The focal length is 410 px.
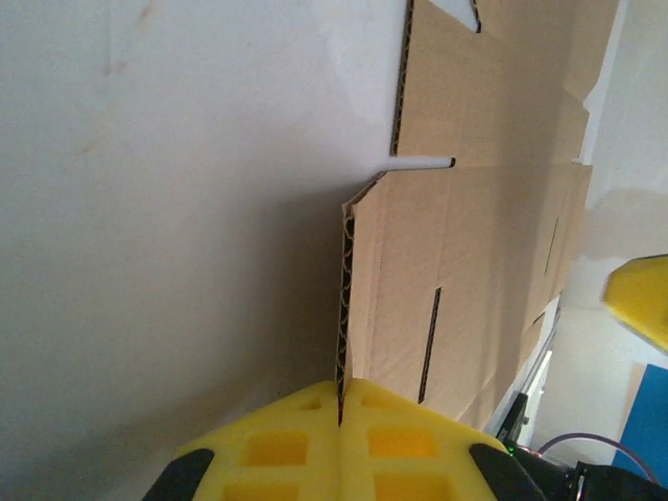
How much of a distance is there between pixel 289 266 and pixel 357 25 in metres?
0.058

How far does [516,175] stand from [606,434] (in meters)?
0.647

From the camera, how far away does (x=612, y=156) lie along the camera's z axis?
538 mm

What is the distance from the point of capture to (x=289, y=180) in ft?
0.290

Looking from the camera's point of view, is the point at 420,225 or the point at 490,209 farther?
the point at 490,209

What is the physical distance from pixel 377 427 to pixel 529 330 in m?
0.386

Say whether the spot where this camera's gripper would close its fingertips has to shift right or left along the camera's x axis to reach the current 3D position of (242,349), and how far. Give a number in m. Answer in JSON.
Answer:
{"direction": "left", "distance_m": 0.021}

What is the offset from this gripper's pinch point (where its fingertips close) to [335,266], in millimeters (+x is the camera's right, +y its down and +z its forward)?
(-1, -30, 17)

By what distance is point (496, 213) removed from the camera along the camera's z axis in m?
0.217

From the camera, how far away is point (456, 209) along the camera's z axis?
0.555 ft

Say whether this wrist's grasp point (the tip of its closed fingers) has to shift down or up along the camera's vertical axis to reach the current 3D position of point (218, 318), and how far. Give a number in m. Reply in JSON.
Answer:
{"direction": "up", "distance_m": 0.021}

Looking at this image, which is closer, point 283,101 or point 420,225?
point 283,101

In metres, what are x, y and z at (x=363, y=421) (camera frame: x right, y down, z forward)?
(0.005, 0.030, 0.072)

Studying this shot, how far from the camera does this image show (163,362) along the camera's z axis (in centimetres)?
7.3

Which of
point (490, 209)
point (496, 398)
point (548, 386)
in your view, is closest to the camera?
point (490, 209)

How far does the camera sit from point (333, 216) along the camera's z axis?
0.343ft

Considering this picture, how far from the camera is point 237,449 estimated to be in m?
0.064

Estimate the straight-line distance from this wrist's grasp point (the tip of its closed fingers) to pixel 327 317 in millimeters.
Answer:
26

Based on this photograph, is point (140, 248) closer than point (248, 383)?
Yes

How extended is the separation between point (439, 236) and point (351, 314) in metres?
0.073

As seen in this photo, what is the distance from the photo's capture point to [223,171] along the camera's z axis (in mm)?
75

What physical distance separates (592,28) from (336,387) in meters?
0.358

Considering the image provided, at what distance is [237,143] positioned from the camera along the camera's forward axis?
75 millimetres

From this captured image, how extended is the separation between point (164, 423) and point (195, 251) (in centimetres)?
3.3

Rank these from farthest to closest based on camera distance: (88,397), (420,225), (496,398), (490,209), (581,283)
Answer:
1. (581,283)
2. (496,398)
3. (490,209)
4. (420,225)
5. (88,397)

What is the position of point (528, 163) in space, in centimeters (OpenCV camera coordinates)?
(11.8, -5.3, 24.8)

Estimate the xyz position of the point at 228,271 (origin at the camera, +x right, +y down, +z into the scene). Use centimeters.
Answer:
(-2.1, 0.4, 8.1)
